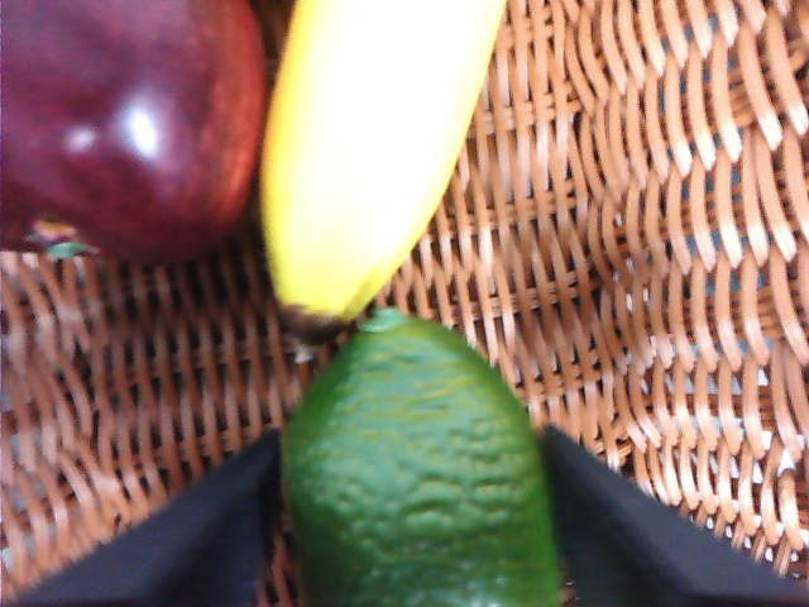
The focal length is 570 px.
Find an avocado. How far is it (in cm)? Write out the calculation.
Position in the image: (417, 469)
Edge pixels: (282, 457), (540, 457)
Size in pixels = 540 − 282 = 258 px
Real size ≈ 4.4 cm
Depth = focal length × real size ÷ size in pixels = 570 × 4.4 ÷ 258 = 9.7 cm
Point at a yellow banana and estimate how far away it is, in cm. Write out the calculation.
Position in the image: (368, 141)
Edge pixels: (266, 129), (453, 174)
Size in pixels = √((453 − 266)² + (174 − 129)²) = 192 px
Real size ≈ 3.7 cm
Depth = focal length × real size ÷ size in pixels = 570 × 3.7 ÷ 192 = 11.0 cm
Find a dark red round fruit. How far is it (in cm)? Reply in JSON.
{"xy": [128, 120], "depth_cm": 9.1}
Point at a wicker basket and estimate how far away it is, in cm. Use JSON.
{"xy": [632, 253], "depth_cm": 14.0}
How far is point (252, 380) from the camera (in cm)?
14.8
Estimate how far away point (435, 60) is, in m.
0.10
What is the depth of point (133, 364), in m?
0.15
